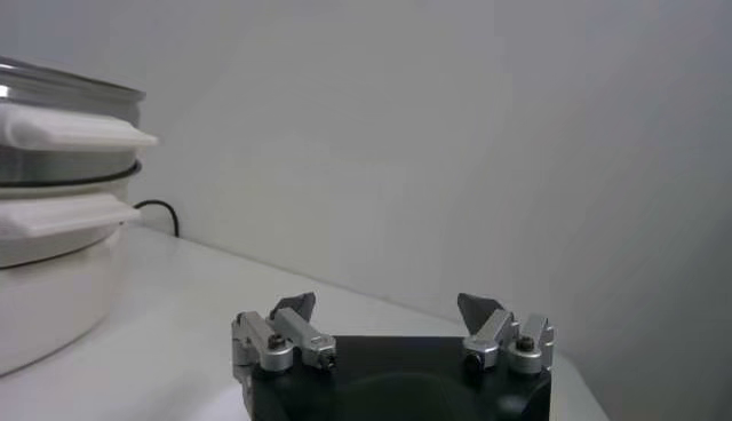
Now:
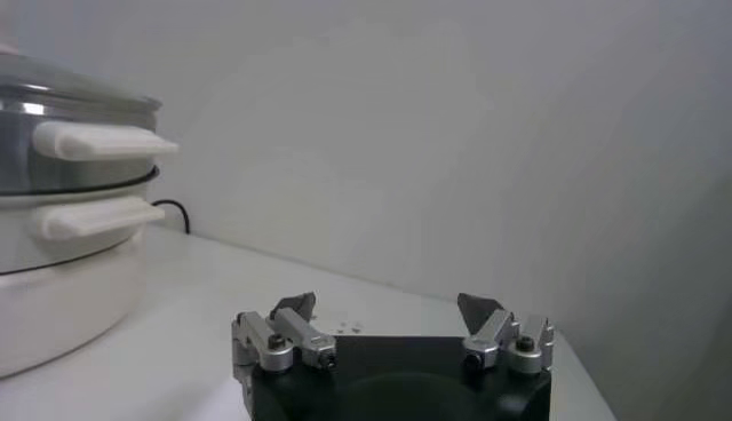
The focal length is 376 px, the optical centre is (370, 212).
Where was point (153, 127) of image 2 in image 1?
[135, 120]
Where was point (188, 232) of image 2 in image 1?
[176, 236]
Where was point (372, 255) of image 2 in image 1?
[369, 265]
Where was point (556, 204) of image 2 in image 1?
[566, 215]
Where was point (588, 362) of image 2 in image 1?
[596, 385]
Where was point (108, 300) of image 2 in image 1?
[74, 308]
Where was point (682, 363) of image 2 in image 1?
[698, 389]
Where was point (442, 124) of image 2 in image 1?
[446, 128]
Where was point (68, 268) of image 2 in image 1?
[25, 272]
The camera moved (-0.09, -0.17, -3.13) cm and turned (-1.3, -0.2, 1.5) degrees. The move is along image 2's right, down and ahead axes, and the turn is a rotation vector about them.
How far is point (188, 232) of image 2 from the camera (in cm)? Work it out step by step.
In image 1: (176, 236)
Lens distortion: small
Without the rotation = (176, 236) rotated by (1.3, 0.2, -1.5) degrees = (178, 232)
Shift in x = 178 - 188 = -10 px
Pixels from centre = 178 - 370 = -192 px
Depth = (focal length × move right - pixels from centre × move ahead) / shift = (376 × (-0.09) - (-192) × (-3.13)) / (-10) = (-33.84 - 600.96) / (-10) = -634.8 / (-10) = 63.5 cm
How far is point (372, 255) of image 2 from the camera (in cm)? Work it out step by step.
In image 1: (369, 265)
Lens distortion: small
Without the rotation = (369, 265) rotated by (1.3, 0.2, -1.5) degrees = (372, 256)
Shift in y = 256 - 255 = 1 px, too small to triangulate
Depth ≈ 58.8 cm
